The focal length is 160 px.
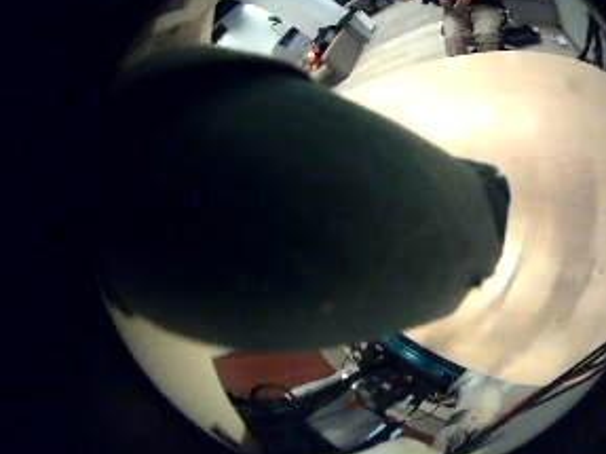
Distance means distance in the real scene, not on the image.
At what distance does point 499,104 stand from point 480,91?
6.4 cm

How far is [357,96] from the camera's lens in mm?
509

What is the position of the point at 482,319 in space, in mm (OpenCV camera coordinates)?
(274, 193, 138)

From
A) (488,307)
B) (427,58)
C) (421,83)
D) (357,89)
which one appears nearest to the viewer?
(488,307)

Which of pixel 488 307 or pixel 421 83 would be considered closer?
pixel 488 307

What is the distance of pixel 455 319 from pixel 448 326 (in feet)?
0.064

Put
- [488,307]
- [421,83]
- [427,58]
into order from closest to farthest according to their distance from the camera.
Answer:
[488,307]
[421,83]
[427,58]

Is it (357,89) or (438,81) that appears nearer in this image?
(438,81)

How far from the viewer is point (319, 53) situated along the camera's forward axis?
1.707 metres

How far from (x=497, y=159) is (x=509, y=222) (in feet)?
0.407

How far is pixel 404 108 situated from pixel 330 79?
2859mm

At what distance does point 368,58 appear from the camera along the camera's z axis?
1.503 meters

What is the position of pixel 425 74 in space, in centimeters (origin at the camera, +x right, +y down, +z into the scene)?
(31.7, -45.3, 22.8)

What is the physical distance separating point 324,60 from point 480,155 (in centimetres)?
294.3

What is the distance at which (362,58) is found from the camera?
165.0 cm

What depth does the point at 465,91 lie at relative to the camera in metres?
0.138

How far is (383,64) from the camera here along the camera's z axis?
1223mm

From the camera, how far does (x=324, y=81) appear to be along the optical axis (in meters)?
2.165

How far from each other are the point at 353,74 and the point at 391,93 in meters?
2.507

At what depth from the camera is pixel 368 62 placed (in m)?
1.494

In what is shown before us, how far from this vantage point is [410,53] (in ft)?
2.745

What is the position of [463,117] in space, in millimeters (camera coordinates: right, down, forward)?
(322, -231, 160)

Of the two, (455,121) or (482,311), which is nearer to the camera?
(482,311)
